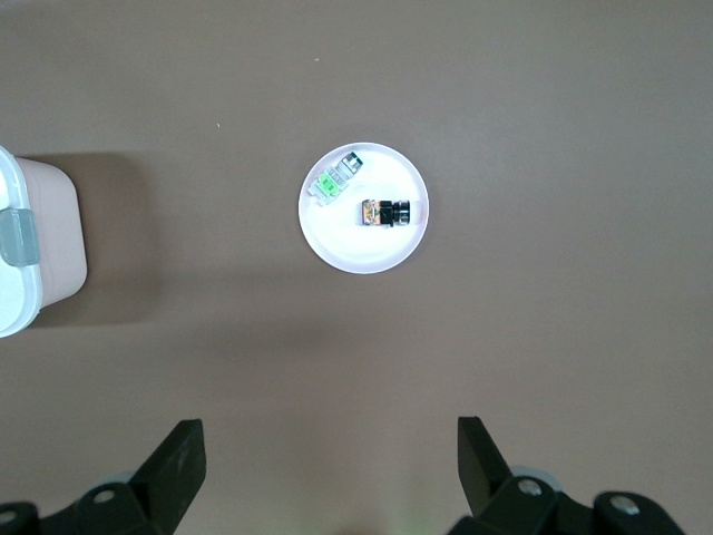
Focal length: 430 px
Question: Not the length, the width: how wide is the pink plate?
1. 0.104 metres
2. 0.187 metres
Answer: 2

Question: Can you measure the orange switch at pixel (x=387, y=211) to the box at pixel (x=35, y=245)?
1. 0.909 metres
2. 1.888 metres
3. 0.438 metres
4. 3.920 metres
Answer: 3

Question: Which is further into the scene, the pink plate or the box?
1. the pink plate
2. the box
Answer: 1

